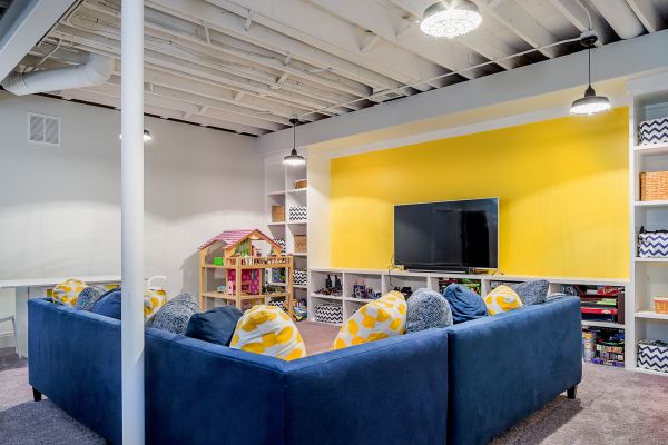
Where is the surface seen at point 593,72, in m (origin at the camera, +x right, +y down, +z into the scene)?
(2.21, -1.27, 4.05)

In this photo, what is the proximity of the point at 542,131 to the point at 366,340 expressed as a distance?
379 centimetres

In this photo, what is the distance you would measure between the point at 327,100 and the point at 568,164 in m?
2.63

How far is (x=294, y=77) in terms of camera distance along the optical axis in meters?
4.85

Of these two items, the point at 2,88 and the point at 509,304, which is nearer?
the point at 509,304

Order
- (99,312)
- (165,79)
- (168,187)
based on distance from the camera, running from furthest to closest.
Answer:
(168,187), (165,79), (99,312)

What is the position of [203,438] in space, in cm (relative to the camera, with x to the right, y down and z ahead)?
(-51, 84, 186)

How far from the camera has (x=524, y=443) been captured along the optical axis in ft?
8.47

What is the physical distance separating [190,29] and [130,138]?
1974 millimetres

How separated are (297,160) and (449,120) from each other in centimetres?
182

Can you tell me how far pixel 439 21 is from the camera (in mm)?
2713

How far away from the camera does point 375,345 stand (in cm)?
187

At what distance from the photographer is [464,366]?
87.5 inches

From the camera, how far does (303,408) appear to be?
5.11 feet

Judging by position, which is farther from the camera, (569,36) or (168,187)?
(168,187)

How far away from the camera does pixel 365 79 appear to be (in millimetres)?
4715

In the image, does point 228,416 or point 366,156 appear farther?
point 366,156

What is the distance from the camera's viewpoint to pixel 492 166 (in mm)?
5281

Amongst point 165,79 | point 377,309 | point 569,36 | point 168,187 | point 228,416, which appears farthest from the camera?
point 168,187

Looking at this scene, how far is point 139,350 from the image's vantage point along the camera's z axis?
2164 mm

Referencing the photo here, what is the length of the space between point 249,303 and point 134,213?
420 centimetres

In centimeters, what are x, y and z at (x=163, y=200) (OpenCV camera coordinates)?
(-227, -29, 634)

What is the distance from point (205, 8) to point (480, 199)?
3225 millimetres
